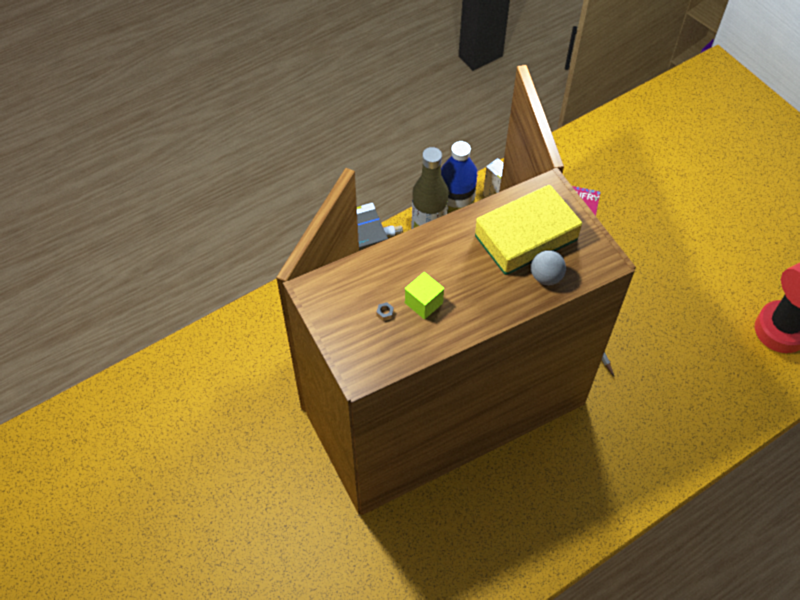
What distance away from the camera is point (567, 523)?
1.439 meters

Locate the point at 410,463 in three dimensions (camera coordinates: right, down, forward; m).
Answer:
(0.015, 0.234, 1.372)

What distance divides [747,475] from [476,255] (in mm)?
1305

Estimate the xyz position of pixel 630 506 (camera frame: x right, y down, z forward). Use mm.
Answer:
(349, 313, 1454)

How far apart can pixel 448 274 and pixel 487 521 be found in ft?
1.419

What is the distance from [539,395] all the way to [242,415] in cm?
47.4

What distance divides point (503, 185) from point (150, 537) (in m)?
0.797

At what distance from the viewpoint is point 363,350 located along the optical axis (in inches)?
45.59

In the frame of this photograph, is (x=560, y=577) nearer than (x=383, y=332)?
No

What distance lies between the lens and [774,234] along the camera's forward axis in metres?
1.729

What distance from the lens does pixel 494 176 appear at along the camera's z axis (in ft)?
5.592

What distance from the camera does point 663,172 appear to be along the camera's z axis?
5.923ft

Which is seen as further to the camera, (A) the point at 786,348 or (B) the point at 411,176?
(B) the point at 411,176

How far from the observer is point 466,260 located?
122.9cm

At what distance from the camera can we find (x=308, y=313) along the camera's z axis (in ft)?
3.890

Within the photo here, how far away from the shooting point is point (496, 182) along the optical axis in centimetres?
171.1

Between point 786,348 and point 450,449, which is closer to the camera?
point 450,449
